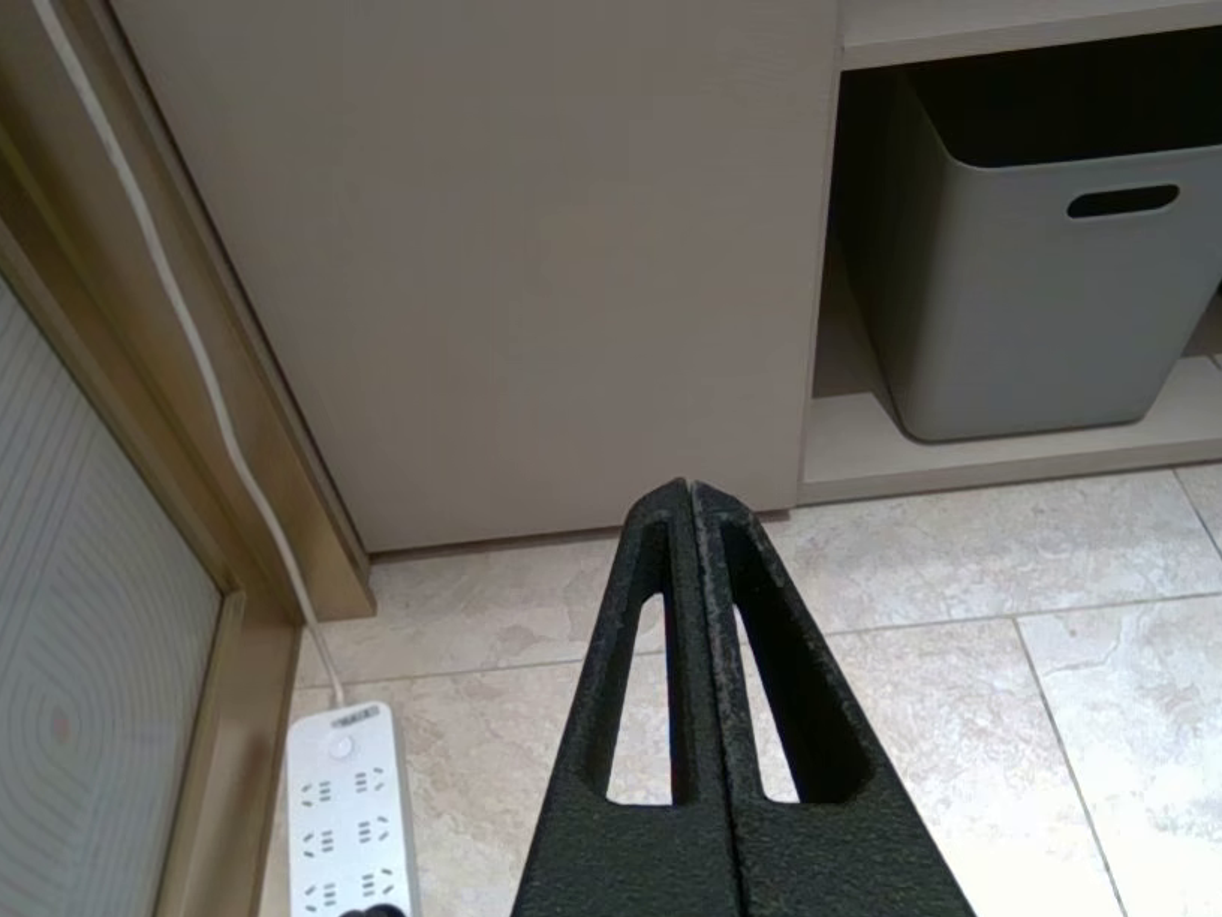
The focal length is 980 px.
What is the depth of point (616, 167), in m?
0.634
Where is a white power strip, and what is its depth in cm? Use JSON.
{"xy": [352, 845], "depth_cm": 74.8}
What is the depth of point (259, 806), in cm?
77.9
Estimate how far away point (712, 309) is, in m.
0.734
